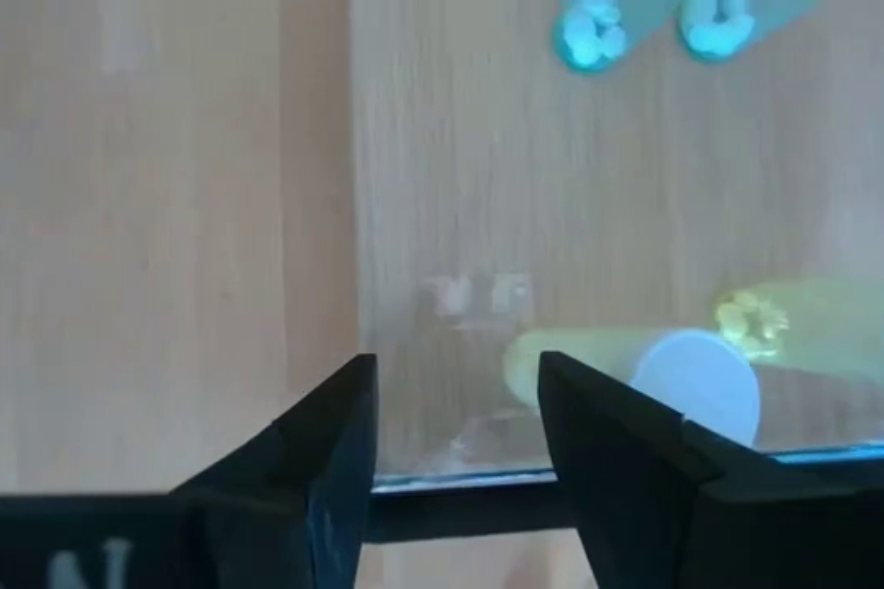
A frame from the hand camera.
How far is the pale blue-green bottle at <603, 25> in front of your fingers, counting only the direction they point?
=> Close to 0.070 meters.
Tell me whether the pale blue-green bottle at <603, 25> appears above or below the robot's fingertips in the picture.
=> In the picture, the pale blue-green bottle at <603, 25> is above the robot's fingertips.
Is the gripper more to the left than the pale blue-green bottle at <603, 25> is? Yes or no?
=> yes
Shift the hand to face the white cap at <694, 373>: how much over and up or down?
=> Slide 0.042 meters to the right and 0.008 meters up.
